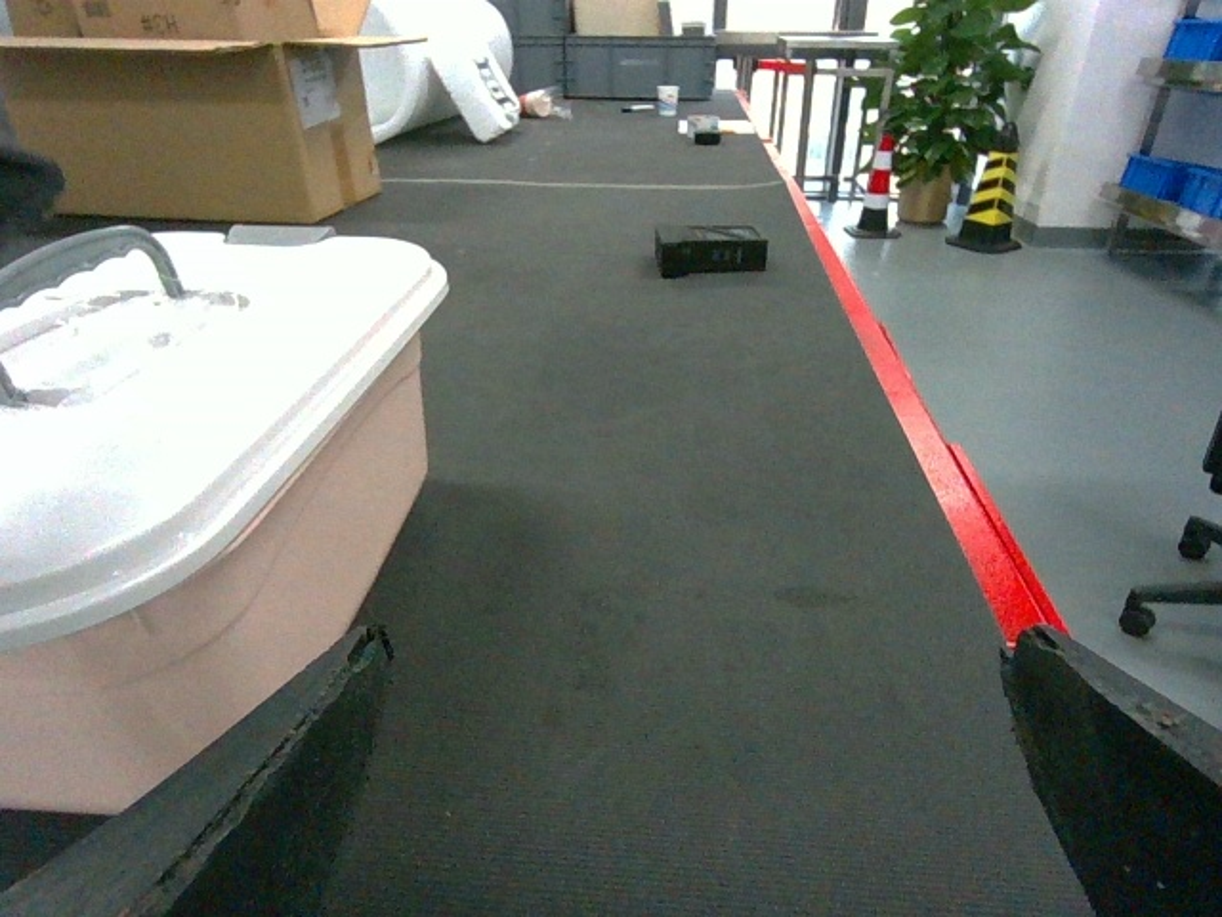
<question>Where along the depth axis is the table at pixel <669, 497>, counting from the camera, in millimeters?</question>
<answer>528 mm.</answer>
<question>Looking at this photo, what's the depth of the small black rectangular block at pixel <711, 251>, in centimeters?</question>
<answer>95.9 cm.</answer>
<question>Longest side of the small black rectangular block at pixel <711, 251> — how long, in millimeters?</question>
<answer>148 mm.</answer>
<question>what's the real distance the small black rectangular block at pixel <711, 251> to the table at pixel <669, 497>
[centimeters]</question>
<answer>53.0 cm.</answer>
